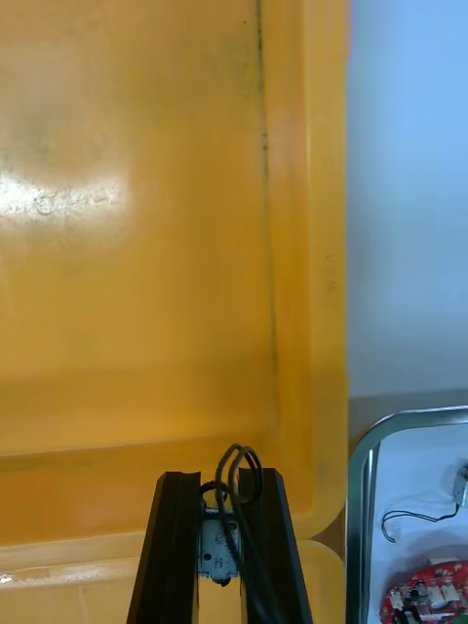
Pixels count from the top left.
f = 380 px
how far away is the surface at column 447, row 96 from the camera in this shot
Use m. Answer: 0.204
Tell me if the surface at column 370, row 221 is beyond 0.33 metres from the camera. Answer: no
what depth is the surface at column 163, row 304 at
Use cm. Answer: 22.4
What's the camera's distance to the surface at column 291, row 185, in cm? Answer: 17.0
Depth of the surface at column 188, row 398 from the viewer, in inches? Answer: 9.5
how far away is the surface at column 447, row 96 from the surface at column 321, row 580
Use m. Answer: 0.266
